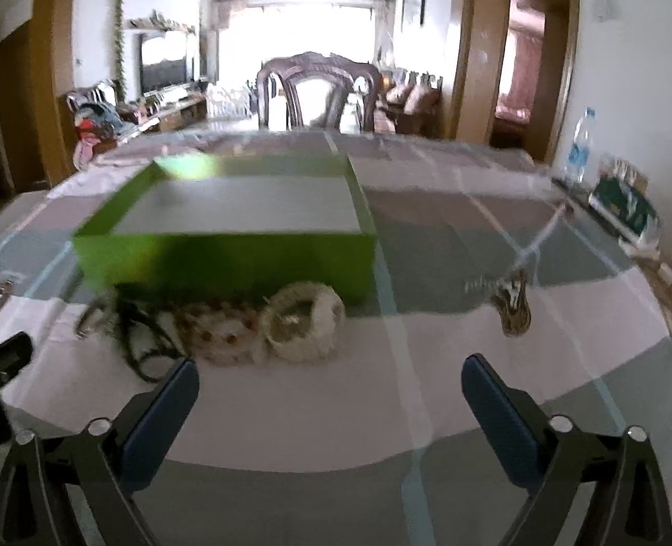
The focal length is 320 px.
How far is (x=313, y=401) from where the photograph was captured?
208mm

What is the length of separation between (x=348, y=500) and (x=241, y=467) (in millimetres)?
68

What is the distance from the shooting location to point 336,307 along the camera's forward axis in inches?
9.26

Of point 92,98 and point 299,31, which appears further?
point 299,31

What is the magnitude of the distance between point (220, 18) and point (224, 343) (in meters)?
6.42

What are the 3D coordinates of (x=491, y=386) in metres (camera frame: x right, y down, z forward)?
(0.047, 0.034, 0.084)

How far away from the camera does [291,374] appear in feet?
0.74

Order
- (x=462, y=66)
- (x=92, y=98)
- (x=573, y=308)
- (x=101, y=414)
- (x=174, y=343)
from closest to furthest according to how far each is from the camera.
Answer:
(x=101, y=414) → (x=174, y=343) → (x=573, y=308) → (x=462, y=66) → (x=92, y=98)

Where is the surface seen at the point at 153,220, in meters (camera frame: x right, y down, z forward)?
(-0.242, -0.069, 0.368)

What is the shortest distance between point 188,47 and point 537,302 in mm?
5880

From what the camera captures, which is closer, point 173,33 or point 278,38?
point 173,33

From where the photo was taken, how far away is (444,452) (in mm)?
178

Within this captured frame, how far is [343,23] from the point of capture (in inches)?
171.64

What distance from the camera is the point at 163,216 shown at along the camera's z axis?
1.235 feet

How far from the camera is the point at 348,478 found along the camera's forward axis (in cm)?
16.5

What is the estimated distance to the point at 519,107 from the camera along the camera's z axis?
14.230 feet

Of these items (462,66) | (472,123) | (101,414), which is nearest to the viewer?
(101,414)

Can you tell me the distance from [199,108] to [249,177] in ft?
16.18

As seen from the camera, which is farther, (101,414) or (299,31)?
(299,31)

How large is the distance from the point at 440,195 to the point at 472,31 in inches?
81.66

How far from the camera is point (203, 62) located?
4.57 meters

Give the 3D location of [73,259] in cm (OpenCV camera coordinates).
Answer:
(-33.6, -1.6, 30.3)

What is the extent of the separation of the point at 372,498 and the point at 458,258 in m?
0.28
